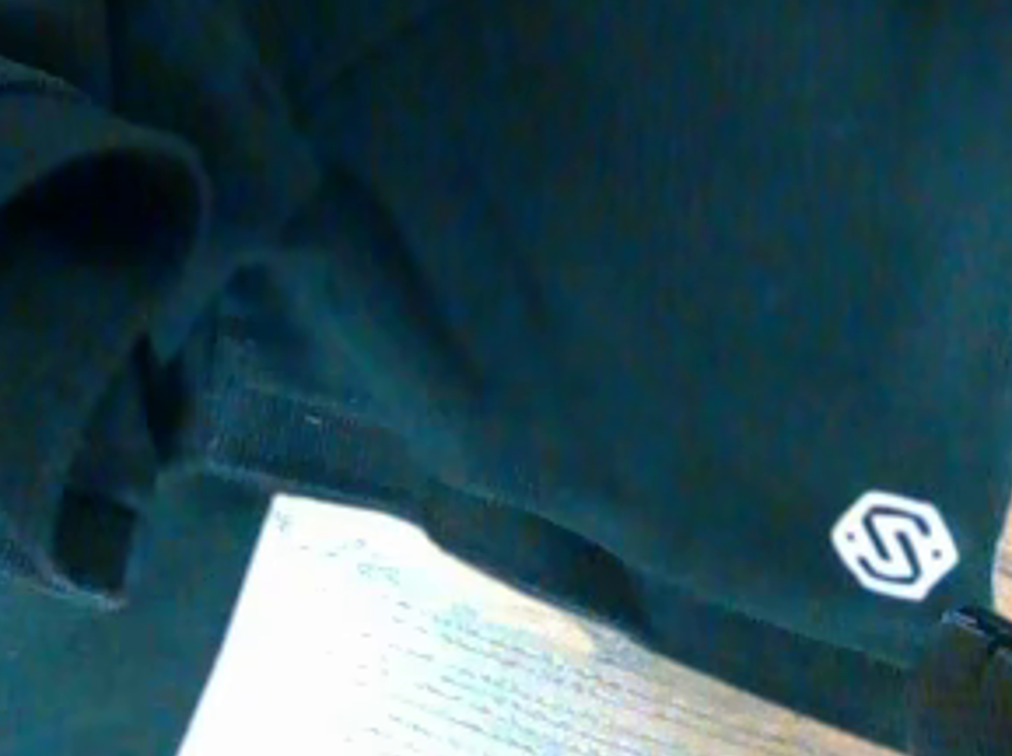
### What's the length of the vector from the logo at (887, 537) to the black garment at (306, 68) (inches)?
5 in

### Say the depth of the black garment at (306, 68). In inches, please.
7 in

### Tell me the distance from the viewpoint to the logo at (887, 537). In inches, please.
7 in

